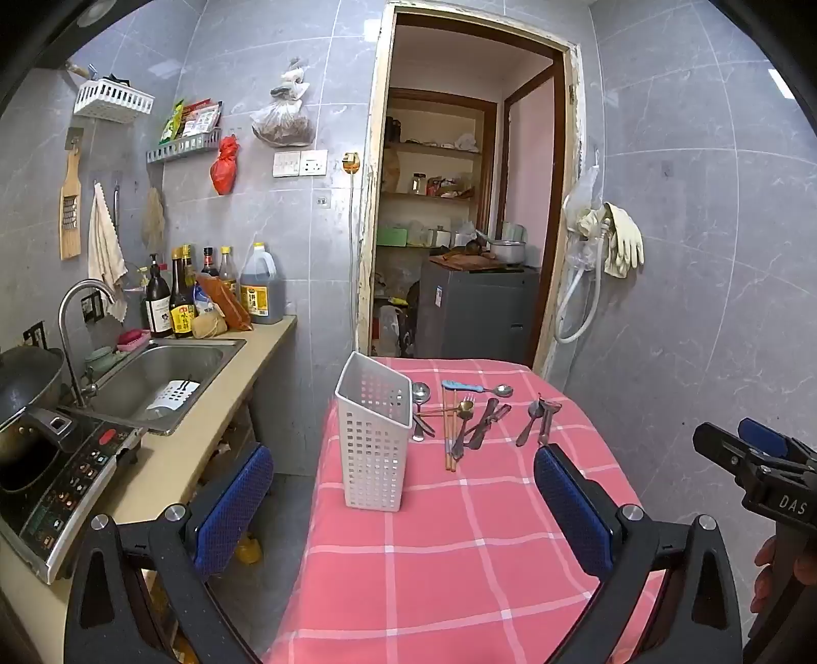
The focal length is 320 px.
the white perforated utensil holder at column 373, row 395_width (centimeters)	7.3
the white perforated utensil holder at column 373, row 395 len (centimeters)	18.9
